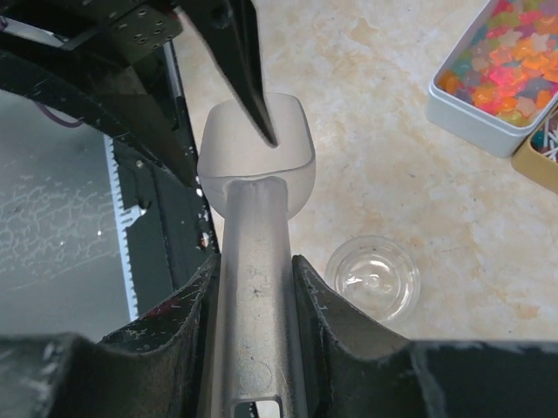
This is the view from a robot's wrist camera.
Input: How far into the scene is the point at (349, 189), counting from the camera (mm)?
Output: I'd estimate 418 millimeters.
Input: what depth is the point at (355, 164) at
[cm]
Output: Its depth is about 42.3 centimeters.
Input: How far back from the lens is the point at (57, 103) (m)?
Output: I'd say 0.160 meters.
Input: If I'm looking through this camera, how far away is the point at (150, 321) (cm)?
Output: 8.3 centimeters, roughly.
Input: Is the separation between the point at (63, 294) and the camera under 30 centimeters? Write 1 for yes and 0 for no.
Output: 0
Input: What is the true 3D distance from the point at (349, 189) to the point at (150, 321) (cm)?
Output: It's about 35.5 centimeters.
